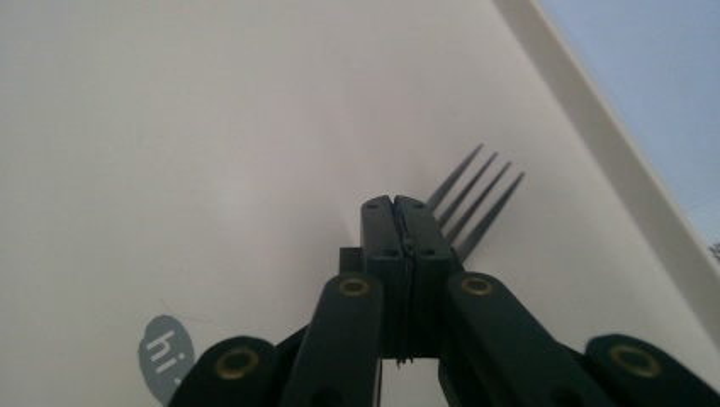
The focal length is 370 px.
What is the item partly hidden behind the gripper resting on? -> The fork is on the pale, off-white surface.
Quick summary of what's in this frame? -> A black gripper with its jaws closed hangs over a pale tray-like surface, with a fork's tines showing past it and a grey oval with white letters at lower left.
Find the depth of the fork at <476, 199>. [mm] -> 142
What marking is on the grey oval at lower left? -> White letters reading "hi"
